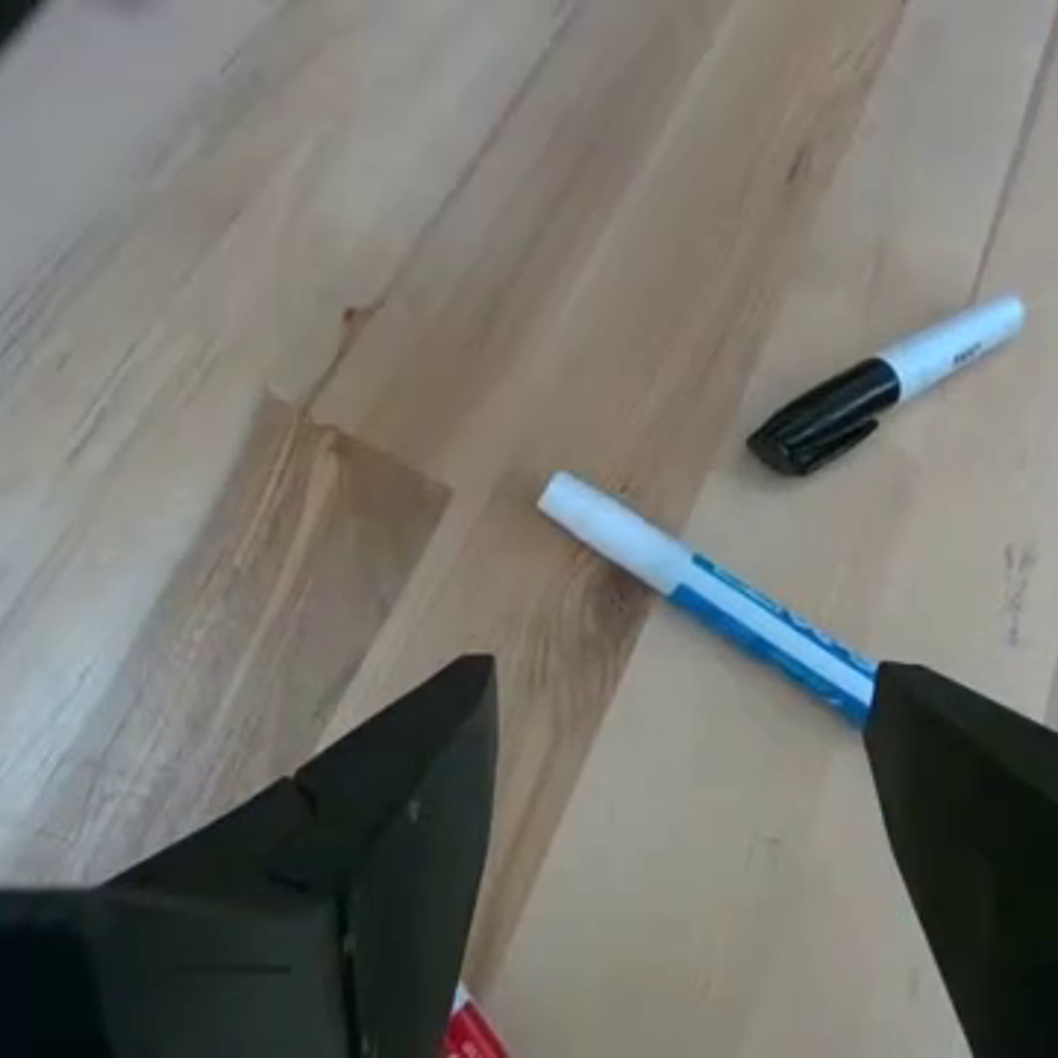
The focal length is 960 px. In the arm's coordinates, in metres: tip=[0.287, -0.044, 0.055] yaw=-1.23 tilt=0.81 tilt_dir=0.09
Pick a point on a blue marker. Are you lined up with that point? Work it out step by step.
Blue marker: at (703, 589)
Spot straight below the gripper: (567, 799)
Error right in the picture ~ 0.023 m
Error up in the picture ~ 0.038 m
Picture right, in the arm's axes = (cos(yaw), sin(yaw)) = (cos(-1.23), sin(-1.23)) = (0.334, -0.942)
Picture up, in the arm's axes = (-sin(yaw), cos(yaw)) = (0.942, 0.334)
Move = error right * picture right + error up * picture up = 0.023 * (0.334, -0.942) + 0.038 * (0.942, 0.334) = (0.043, -0.009) m
New position = tip + move = (0.287, -0.044) + (0.043, -0.009) = (0.330, -0.053) m
Distance to move = sqrt(0.043**2 + (-0.009)**2) = 0.044 m
Lined up (within 0.02 m)? 0.044 >= 0.02, so no
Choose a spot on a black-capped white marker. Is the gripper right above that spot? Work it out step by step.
Black-capped white marker: at (821, 424)
Spot straight below the gripper: (567, 799)
Error right in the picture ~ 0.050 m
Error up in the picture ~ 0.077 m
Picture right, in the arm's axes = (cos(yaw), sin(yaw)) = (cos(-1.23), sin(-1.23)) = (0.334, -0.942)
Picture up, in the arm's axes = (-sin(yaw), cos(yaw)) = (0.942, 0.334)
Move = error right * picture right + error up * picture up = 0.050 * (0.334, -0.942) + 0.077 * (0.942, 0.334) = (0.089, -0.021) m
New position = tip + move = (0.287, -0.044) + (0.089, -0.021) = (0.376, -0.065) m
Distance to move = sqrt(0.089**2 + (-0.021)**2) = 0.091 m
Lined up (within 0.02 m)? 0.091 >= 0.02, so no
